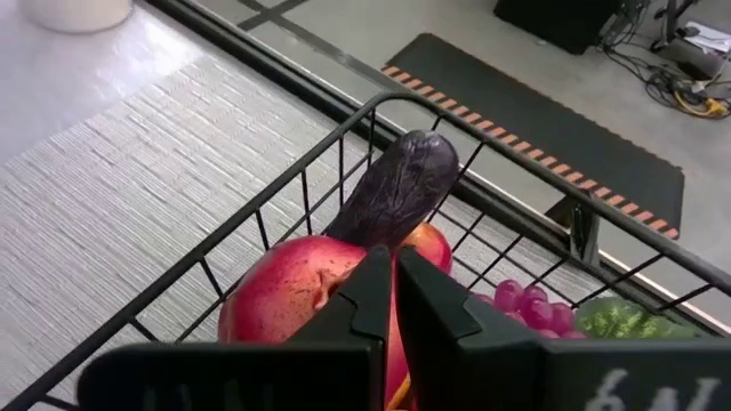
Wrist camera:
The spot at pixel (19, 378) has a depth from the camera of 8 inches.
Measured from the camera, the farther of the spot at pixel (168, 263) and the spot at pixel (244, 279) is the spot at pixel (168, 263).
The distance separating the spot at pixel (168, 263) and the spot at pixel (19, 378) is roughly 4 inches.
From the lens, the spot at pixel (65, 362) is about 4 inches away.
From the look of it, the spot at pixel (556, 50) is 85 inches from the camera.
From the look of it, the spot at pixel (587, 319) is 8 inches from the camera.
Looking through the camera, the spot at pixel (295, 266) is about 5 inches away.
